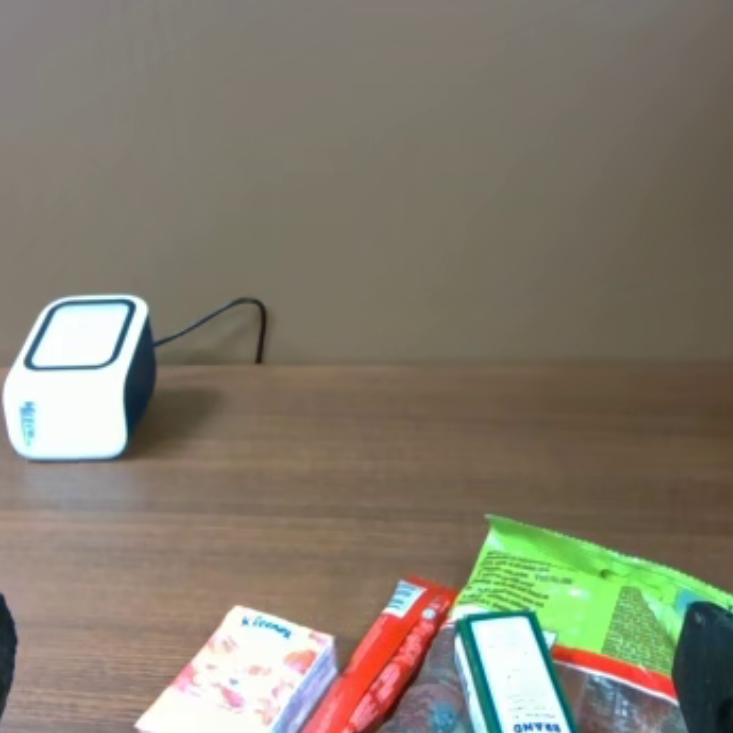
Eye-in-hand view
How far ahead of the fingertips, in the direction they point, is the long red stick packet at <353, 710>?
12.6 cm
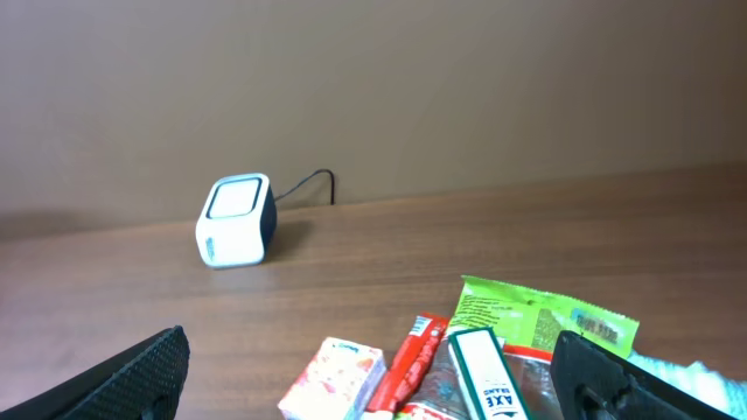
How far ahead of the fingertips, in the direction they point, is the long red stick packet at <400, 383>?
13.1 cm
